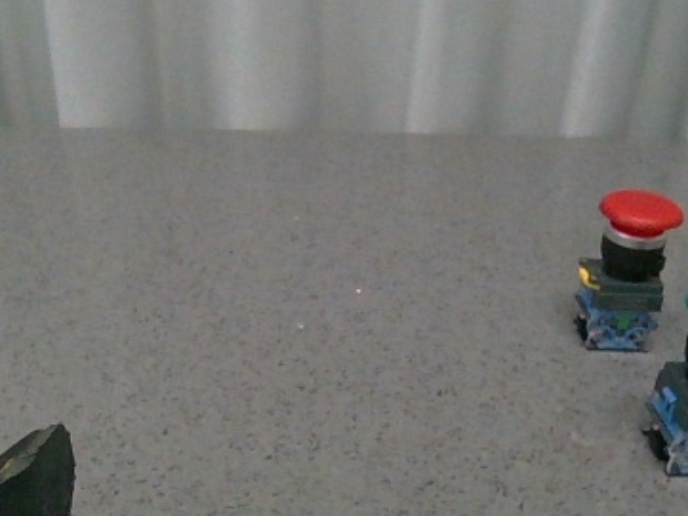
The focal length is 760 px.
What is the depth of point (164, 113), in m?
0.714
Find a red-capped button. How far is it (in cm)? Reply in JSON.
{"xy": [641, 214], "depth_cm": 35.6}
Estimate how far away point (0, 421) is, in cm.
33.7
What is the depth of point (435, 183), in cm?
58.9
